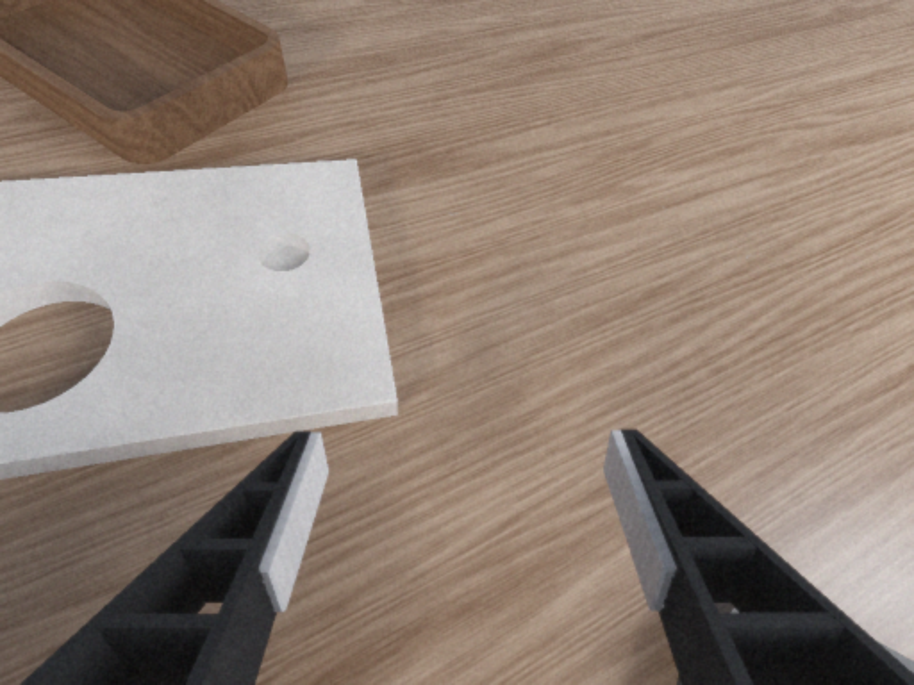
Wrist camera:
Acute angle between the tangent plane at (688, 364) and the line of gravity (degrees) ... 90
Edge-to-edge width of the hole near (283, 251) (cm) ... 1.8
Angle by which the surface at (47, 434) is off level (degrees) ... 0
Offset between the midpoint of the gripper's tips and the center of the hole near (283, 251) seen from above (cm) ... 10.3
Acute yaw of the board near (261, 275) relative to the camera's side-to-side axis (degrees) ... 12
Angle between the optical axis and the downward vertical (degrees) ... 32
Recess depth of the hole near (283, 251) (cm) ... 0.7
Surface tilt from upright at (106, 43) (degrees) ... 90
